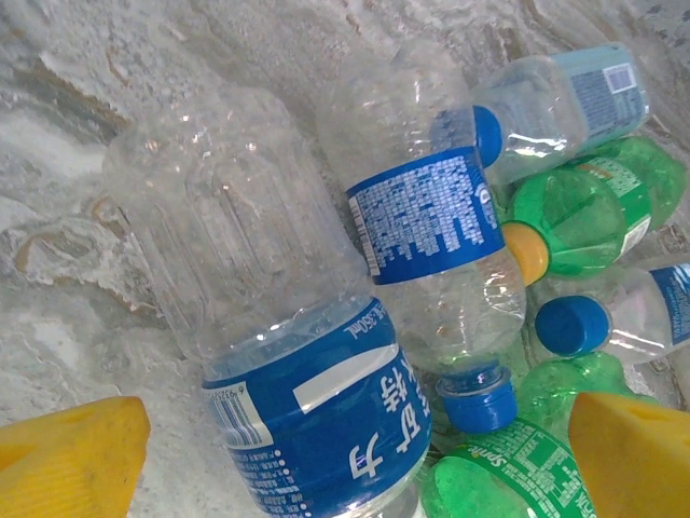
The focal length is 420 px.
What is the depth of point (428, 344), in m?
0.159
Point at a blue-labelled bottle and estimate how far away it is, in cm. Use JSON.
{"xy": [317, 404], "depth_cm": 10.9}
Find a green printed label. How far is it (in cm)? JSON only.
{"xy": [523, 455], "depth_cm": 16.2}
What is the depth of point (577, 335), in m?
0.207
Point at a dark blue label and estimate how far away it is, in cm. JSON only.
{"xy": [327, 425], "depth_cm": 11.0}
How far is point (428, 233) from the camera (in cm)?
15.2
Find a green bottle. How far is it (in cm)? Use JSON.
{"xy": [578, 215], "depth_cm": 20.3}
